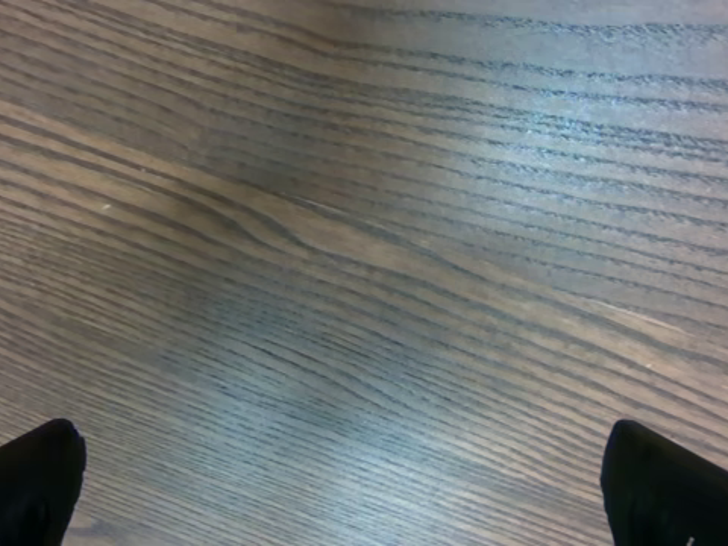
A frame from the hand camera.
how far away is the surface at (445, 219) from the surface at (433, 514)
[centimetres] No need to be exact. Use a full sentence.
distance from the surface at (433, 514) to the surface at (445, 219) is roughly 12 centimetres
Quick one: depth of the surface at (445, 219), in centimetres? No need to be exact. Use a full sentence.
Measured from the camera, the surface at (445, 219) is 16 centimetres away.
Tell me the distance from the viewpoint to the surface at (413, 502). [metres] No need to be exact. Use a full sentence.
The distance from the camera to the surface at (413, 502) is 0.19 metres.
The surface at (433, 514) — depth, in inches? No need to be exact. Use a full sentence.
The surface at (433, 514) lies at roughly 8 inches from the camera.
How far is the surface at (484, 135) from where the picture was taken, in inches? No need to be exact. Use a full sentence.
Along the camera's viewing axis, the surface at (484, 135) is 6 inches out.
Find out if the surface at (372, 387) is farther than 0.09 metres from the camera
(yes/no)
Yes.
